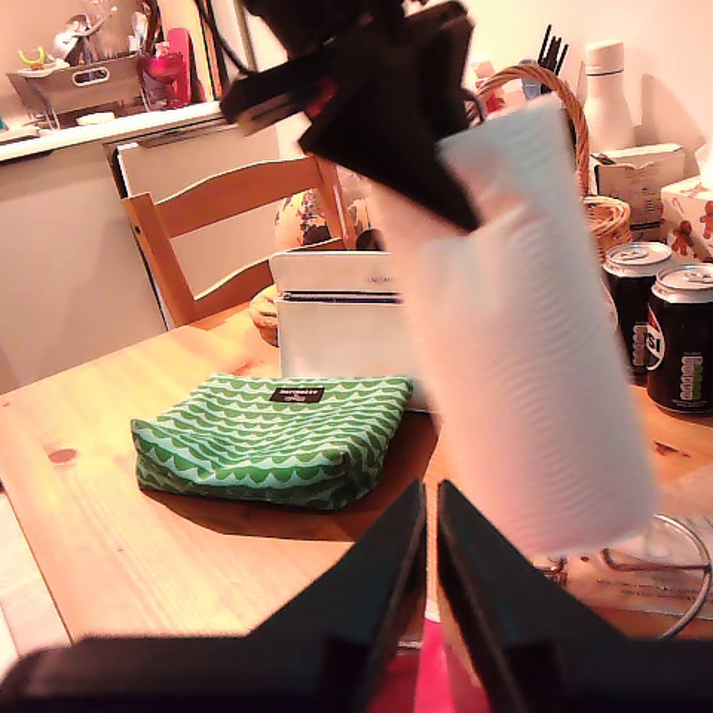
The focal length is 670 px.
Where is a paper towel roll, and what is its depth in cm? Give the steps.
Position in the image: (514, 340)
Opposite edges: (461, 134), (564, 551)
Size in the image = sqrt((564 - 461)^2 + (551 - 134)^2) = 430 px
Actual size: about 20.3 cm
Depth = focal length * actual size / size in the image = 670 * 20.3 / 430 = 31.6 cm
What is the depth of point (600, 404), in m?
0.32
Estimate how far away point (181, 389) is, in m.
0.73
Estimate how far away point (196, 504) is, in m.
0.55
